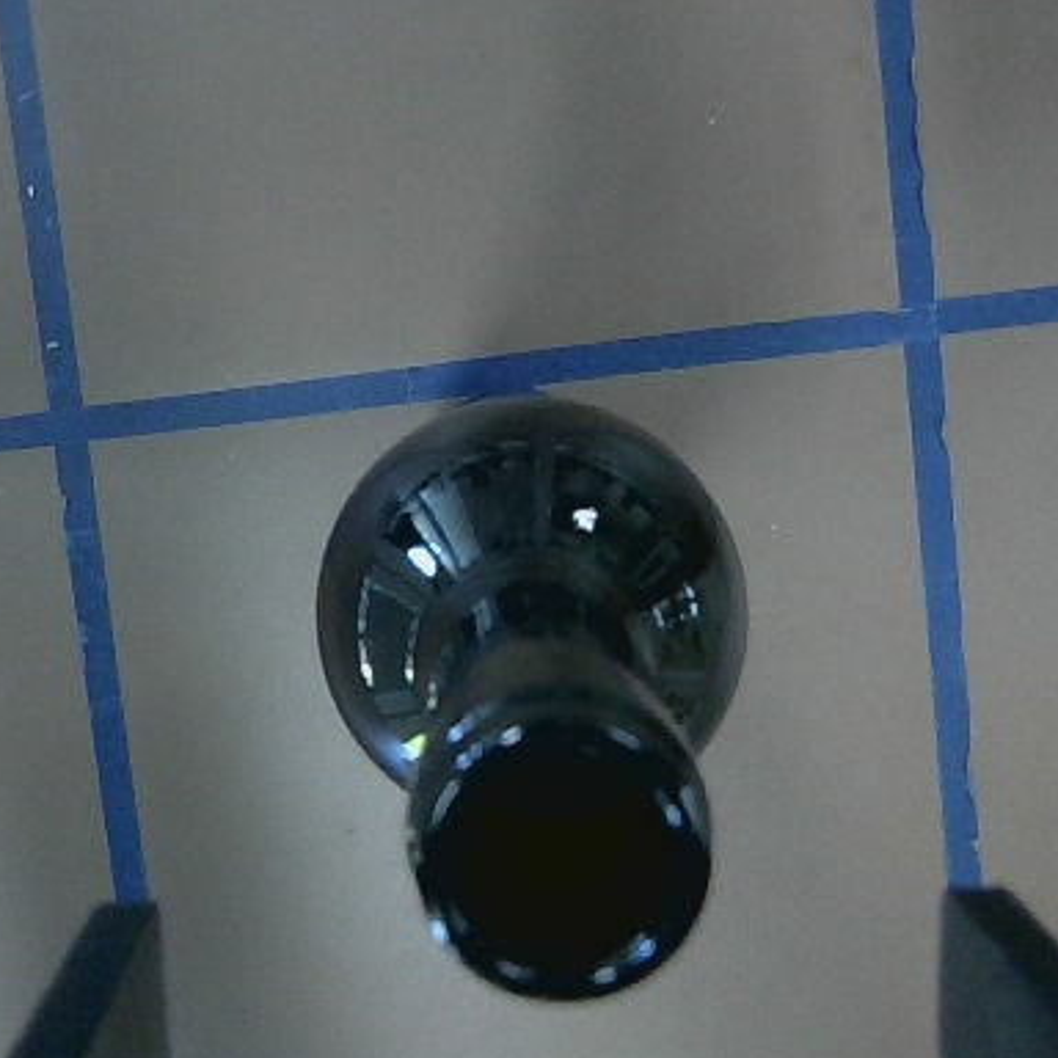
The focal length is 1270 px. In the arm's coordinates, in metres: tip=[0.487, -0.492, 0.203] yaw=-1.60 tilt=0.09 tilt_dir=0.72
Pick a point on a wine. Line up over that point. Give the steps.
Wine: pixel (538, 676)
Going straight down, the gripper lands at: (534, 636)
Error right in the image ≈ 0.000 m
Error up in the image ≈ 0.039 m, ignoring height (the point only appears below the landing spot because of the viewpoint)
Image right, in the arm's axes = (cos(yaw), sin(yaw)) = (cos(-1.60), sin(-1.60)) = (-0.029, -1.000)
Image up, in the arm's axes = (-sin(yaw), cos(yaw)) = (1.000, -0.029)
Move = error right × image right + error up × image up = 0.000 × (-0.029, -1.000) + 0.039 × (1.000, -0.029) = (0.039, -0.001) m
New position = tip + move = (0.487, -0.492) + (0.039, -0.001) = (0.526, -0.493) m
Length of the move = √(0.039² + (-0.001)²) = 0.039 m
Lined up to begin with (within 0.02 m)? 0.039 ≥ 0.02, so no
